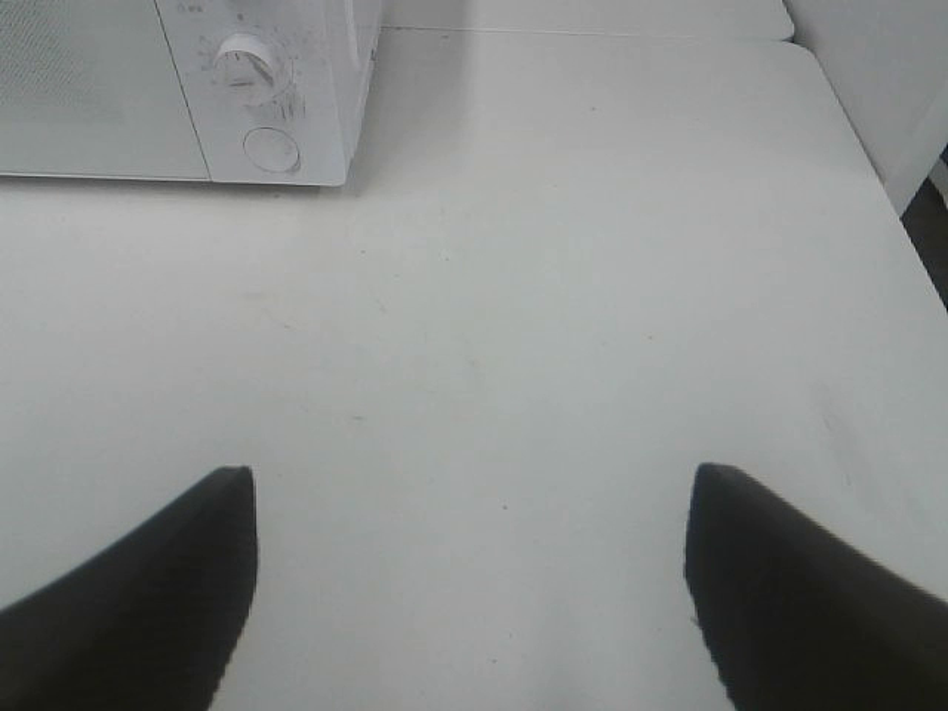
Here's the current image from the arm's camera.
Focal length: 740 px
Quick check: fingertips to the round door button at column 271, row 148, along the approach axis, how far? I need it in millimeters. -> 403 mm in the pointing direction.
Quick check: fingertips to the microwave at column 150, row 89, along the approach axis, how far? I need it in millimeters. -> 385 mm in the pointing direction.
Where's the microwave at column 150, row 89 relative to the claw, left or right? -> I'd say left.
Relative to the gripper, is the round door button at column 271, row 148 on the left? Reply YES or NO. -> YES
